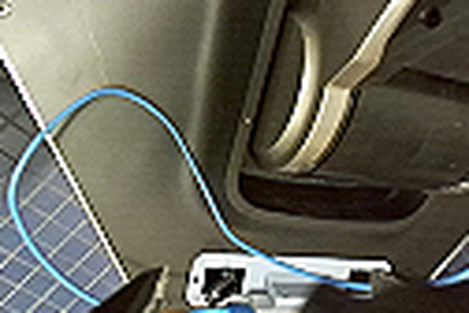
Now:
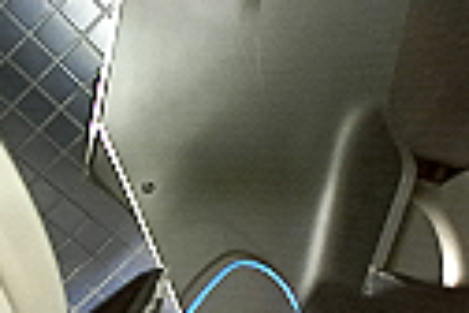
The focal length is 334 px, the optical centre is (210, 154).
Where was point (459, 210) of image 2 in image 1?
[325, 9]
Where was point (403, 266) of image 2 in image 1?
[278, 84]
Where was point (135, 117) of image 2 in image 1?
out of view
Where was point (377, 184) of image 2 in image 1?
[256, 4]
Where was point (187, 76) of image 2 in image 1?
out of view
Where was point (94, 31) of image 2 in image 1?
out of view
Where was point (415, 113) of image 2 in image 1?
out of view
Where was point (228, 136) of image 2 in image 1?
out of view
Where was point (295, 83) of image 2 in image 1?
out of view
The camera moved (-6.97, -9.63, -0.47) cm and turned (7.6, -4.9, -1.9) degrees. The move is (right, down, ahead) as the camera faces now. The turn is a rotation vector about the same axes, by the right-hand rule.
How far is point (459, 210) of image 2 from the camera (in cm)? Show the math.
In image 1: (325, 9)
Lens distortion: small
Without the rotation = (325, 9) rotated by (-7.6, 4.9, 1.9) degrees = (356, 59)
Disparity in y = 59 - 210 = -151 px
Pixels from centre = 59 - 154 = -95 px
Depth = (focal length · move down - pixels from centre · move ahead) / disparity = (334 · (-9.63) - (-95) · (-0.47)) / (-151) = (-3216.42 - 44.65) / (-151) = -3261.07 / (-151) = 21.6 cm
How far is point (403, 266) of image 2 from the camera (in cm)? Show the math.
In image 1: (278, 84)
Lens distortion: small
Without the rotation = (278, 84) rotated by (-7.6, 4.9, 1.9) degrees = (308, 131)
Disparity in y = 131 - 266 = -135 px
Pixels from centre = 131 - 154 = -23 px
Depth = (focal length · move down - pixels from centre · move ahead) / disparity = (334 · (-9.63) - (-23) · (-0.47)) / (-135) = (-3216.42 - 10.81) / (-135) = -3227.23 / (-135) = 23.9 cm
